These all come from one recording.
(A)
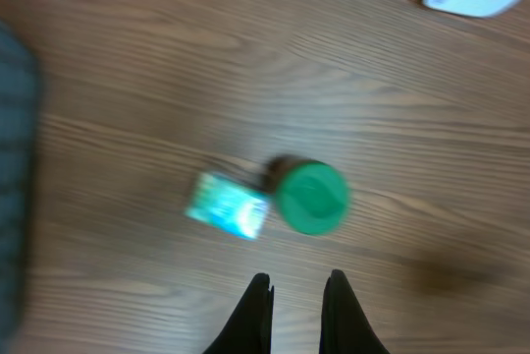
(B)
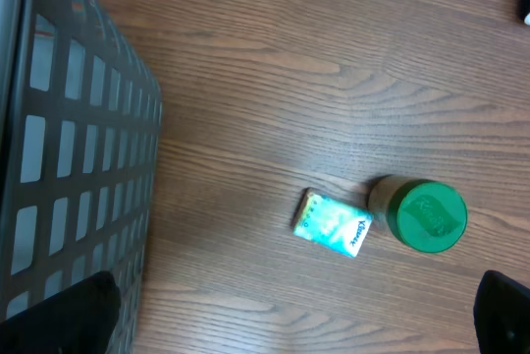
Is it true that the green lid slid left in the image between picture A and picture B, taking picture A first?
No

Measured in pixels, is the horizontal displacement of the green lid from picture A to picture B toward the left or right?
Right

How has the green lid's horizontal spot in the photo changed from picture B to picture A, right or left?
Left

